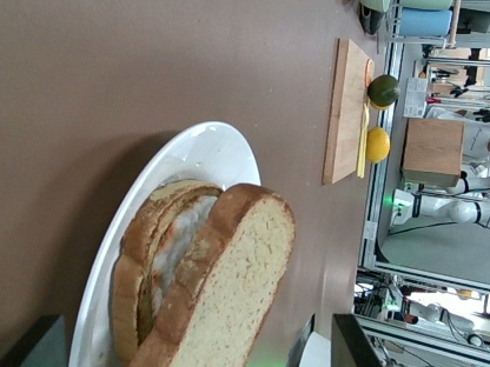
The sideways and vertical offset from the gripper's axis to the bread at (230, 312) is 0.01 m to the right and 0.04 m down.
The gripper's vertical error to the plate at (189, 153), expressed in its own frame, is 0.05 m up.
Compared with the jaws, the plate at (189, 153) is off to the left.
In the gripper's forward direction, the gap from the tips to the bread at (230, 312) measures 0.10 m.
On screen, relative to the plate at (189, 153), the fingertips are lower.
